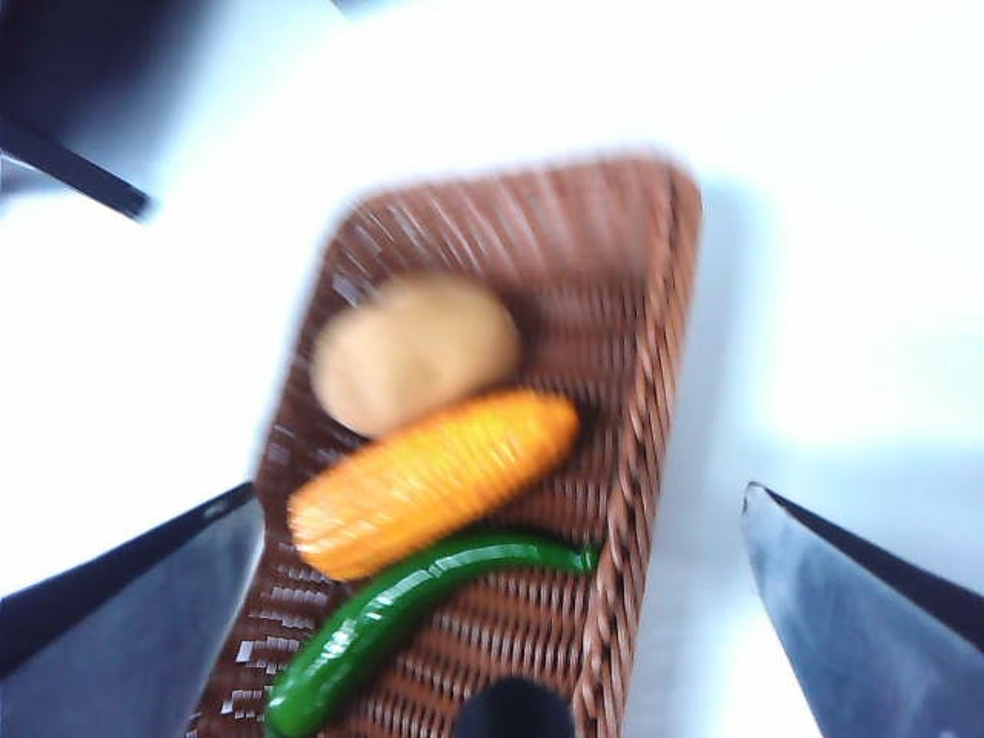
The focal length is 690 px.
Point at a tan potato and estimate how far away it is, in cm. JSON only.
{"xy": [417, 351], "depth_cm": 28.7}
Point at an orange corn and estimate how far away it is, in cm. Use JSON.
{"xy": [434, 478], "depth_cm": 28.2}
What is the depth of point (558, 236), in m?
0.32
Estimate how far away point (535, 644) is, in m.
0.28
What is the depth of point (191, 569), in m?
0.09
